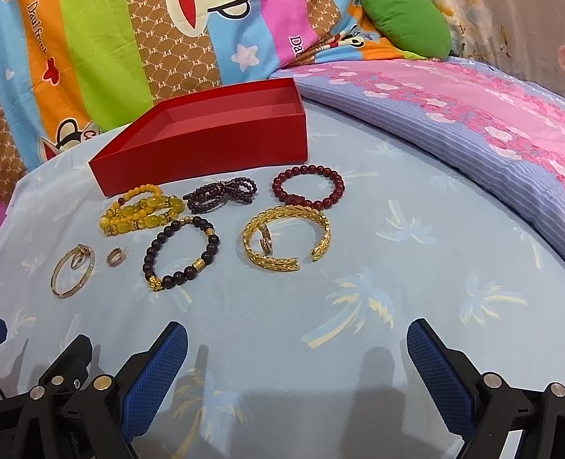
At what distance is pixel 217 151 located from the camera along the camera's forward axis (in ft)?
0.81

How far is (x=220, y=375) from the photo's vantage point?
0.12 m

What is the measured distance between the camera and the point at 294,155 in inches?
9.96

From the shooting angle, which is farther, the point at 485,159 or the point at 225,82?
the point at 225,82

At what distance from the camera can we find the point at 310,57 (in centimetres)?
54.8

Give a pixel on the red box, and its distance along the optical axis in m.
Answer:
(208,151), 0.246 m

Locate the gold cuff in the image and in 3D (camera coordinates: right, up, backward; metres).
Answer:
(286, 237), at (0.003, -0.005, -0.184)

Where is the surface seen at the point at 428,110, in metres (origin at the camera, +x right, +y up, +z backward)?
(0.177, 0.151, -0.279)

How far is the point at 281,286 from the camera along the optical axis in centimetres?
15.4

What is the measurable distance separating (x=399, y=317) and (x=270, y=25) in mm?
604

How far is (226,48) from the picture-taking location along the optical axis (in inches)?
17.44

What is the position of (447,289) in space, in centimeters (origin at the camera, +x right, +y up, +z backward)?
(9.5, -3.4, -13.4)

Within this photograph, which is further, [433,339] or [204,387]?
[204,387]

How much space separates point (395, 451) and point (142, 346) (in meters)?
0.14

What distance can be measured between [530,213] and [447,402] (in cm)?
19.3

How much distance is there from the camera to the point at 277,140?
0.24 metres

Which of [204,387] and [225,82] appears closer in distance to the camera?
[204,387]

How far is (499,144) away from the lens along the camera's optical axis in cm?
20.7

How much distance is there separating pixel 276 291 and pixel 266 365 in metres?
0.04
